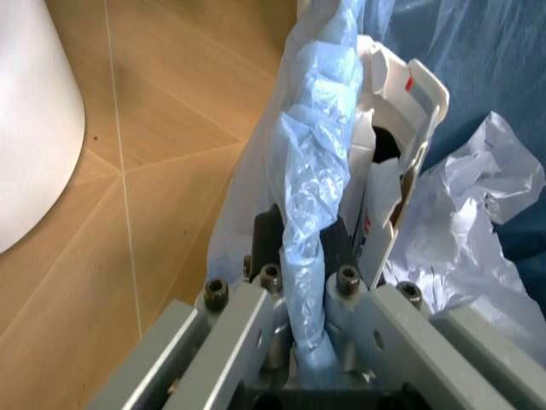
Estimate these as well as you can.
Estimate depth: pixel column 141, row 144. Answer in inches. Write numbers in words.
eighteen inches
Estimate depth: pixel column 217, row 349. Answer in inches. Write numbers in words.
three inches
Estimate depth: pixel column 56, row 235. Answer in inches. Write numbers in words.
fifteen inches
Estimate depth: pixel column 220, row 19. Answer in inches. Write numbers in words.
twenty-four inches
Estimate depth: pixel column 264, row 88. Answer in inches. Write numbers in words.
twenty-two inches
